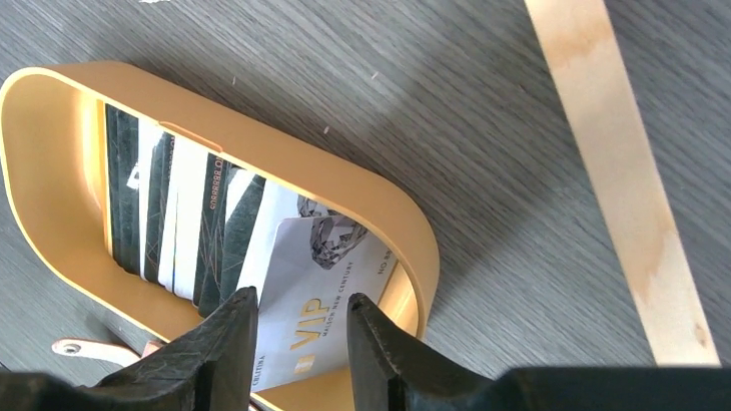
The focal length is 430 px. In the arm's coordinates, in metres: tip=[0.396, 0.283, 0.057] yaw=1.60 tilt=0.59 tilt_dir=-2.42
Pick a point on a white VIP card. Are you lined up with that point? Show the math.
White VIP card: pixel (331, 263)
Where the gripper would land: (313, 284)
Offset right in the image ≈ 0.005 m
Offset up in the image ≈ 0.007 m
Image right, in the arm's axes = (cos(yaw), sin(yaw)) = (cos(1.60), sin(1.60)) = (-0.029, 1.000)
Image up, in the arm's axes = (-sin(yaw), cos(yaw)) = (-1.000, -0.029)
Move = offset right × image right + offset up × image up = 0.005 × (-0.029, 1.000) + 0.007 × (-1.000, -0.029) = (-0.007, 0.005) m
Goal = tip + move = (0.396, 0.283) + (-0.007, 0.005) = (0.389, 0.288) m
Length of the move = √((-0.007)² + 0.005²) = 0.009 m
Lined up (within 0.02 m)? 0.009 < 0.02, so yes
